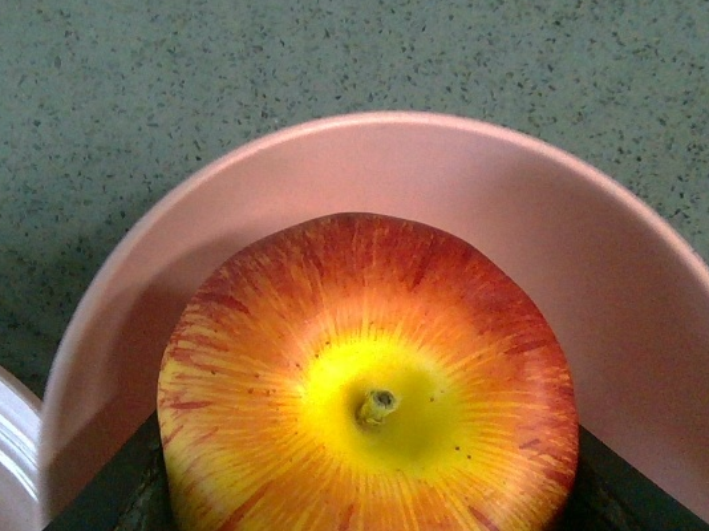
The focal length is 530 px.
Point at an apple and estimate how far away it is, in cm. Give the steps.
Location: (367, 396)
Endpoints: (158, 409), (575, 409)
Size in pixels = 575 − 158 = 417 px
Actual size ≈ 6.1 cm
Depth = focal length × actual size ÷ size in pixels = 530 × 6.1 ÷ 417 = 7.8 cm
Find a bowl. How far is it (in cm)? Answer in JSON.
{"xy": [579, 247], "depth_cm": 11.1}
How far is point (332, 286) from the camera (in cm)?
7.9
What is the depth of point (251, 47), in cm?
19.5
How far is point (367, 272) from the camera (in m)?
0.080
